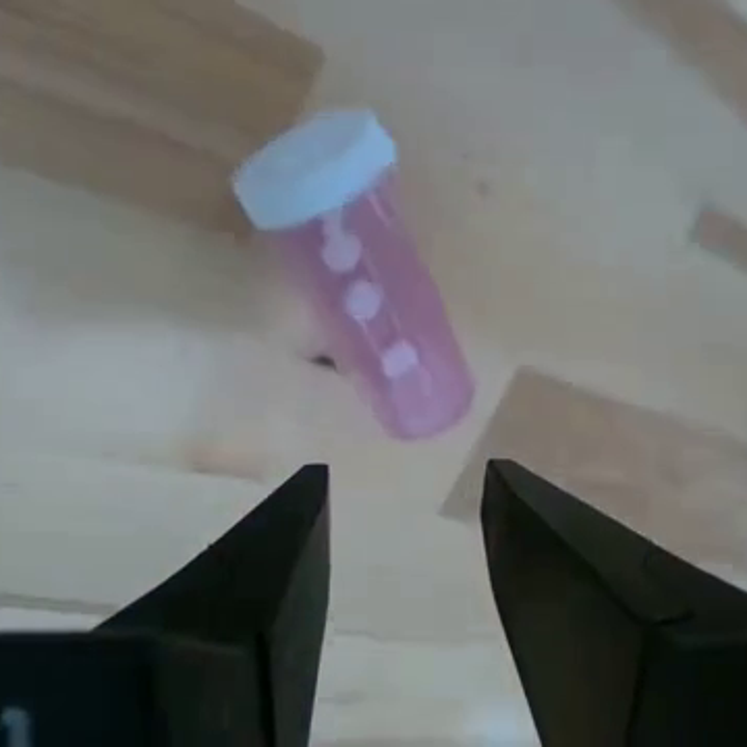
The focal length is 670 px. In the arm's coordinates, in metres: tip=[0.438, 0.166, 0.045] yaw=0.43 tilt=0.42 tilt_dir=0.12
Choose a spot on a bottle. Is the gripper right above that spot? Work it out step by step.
Bottle: at (366, 312)
Going straight down, the gripper lands at: (309, 371)
Error right in the image ≈ 0.010 m
Error up in the image ≈ 0.015 m
Image right, in the arm's axes = (cos(yaw), sin(yaw)) = (cos(0.43), sin(0.43)) = (0.909, 0.417)
Image up, in the arm's axes = (-sin(yaw), cos(yaw)) = (-0.417, 0.909)
Move = error right · image right + error up · image up = 0.010 · (0.909, 0.417) + 0.015 · (-0.417, 0.909) = (0.003, 0.018) m
New position = tip + move = (0.438, 0.166) + (0.003, 0.018) = (0.441, 0.184) m
Length of the move = √(0.003² + 0.018²) = 0.018 m
Lined up (within 0.02 m)? 0.018 < 0.02, so yes
